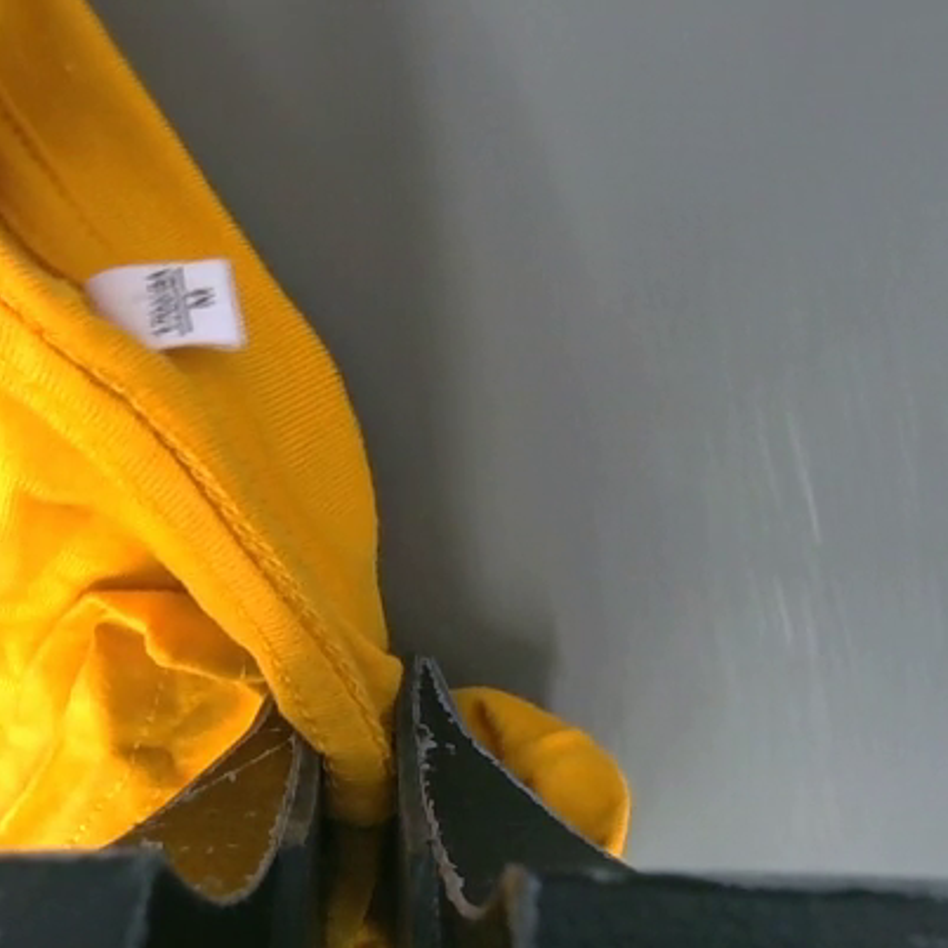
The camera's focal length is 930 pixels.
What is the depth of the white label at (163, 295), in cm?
12.5
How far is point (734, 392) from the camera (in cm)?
13.2
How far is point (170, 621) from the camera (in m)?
0.136
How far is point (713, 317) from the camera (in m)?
0.128
